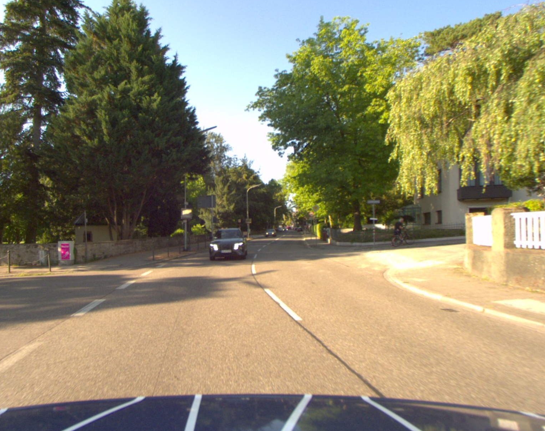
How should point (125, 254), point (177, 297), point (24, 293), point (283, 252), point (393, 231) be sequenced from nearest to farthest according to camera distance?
point (177, 297)
point (24, 293)
point (125, 254)
point (283, 252)
point (393, 231)

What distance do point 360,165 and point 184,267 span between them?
19284 mm

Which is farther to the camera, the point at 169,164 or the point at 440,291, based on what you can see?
the point at 169,164

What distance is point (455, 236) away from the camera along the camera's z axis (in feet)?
80.7

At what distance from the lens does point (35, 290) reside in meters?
8.79

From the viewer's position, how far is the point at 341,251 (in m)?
24.8

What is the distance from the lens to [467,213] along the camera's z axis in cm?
2711

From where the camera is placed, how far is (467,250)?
12025mm

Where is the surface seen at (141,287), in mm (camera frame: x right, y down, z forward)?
(-4040, 2193, 9248)

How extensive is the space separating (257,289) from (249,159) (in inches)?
2900

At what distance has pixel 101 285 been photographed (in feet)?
31.7

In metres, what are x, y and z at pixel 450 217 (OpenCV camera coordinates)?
(12.34, 0.24, 27.28)

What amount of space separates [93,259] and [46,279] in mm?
4462

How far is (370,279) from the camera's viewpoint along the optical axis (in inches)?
454

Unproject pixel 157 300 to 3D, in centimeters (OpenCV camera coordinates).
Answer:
(-281, 205, 734)

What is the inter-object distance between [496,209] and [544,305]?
62.1ft

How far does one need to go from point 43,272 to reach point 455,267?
674 inches

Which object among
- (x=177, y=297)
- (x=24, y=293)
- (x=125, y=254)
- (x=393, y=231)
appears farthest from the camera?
(x=393, y=231)

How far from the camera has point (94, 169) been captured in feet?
55.2

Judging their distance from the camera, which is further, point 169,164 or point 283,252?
point 283,252

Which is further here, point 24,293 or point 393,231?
point 393,231

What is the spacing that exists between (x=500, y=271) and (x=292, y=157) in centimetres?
2257

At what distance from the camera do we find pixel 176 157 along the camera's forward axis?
18190 mm
